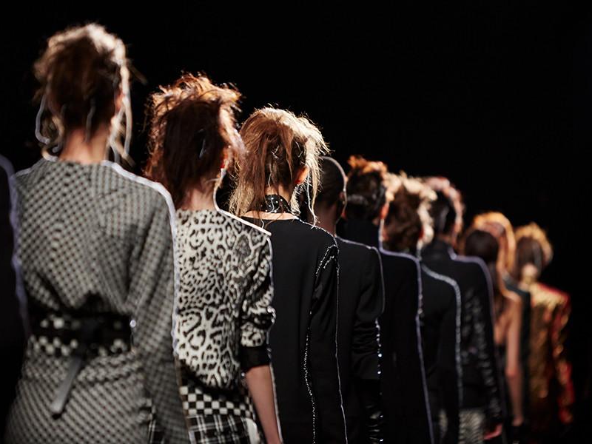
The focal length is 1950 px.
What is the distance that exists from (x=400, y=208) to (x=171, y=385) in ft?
16.9

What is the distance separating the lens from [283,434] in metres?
6.34

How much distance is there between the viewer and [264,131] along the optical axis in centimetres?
674

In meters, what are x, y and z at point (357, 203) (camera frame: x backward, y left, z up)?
(-8.44, -0.26, 0.08)

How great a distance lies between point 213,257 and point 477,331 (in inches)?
222

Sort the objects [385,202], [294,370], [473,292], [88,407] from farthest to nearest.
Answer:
[473,292] → [385,202] → [294,370] → [88,407]

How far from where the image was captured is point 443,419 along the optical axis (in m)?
9.72

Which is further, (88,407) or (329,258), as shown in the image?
(329,258)

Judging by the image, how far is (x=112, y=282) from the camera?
432 cm

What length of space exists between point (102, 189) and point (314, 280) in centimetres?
221

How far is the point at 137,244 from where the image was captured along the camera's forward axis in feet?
14.4

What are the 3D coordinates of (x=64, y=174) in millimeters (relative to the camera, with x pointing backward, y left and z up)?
(-4401, 522, 108)

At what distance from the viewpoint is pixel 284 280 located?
649cm

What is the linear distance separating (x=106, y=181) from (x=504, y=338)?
9145 millimetres

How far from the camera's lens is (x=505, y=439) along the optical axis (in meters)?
11.2

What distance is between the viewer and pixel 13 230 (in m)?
3.93

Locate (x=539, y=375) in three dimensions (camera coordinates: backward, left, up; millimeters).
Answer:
(-14349, -1792, -1128)

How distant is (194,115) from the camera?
5.35 metres

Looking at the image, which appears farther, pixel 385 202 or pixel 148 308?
pixel 385 202

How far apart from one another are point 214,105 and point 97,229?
1.13 m

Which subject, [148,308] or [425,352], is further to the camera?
[425,352]

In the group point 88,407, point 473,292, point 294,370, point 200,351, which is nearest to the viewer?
point 88,407

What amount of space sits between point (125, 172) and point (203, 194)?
2.86ft
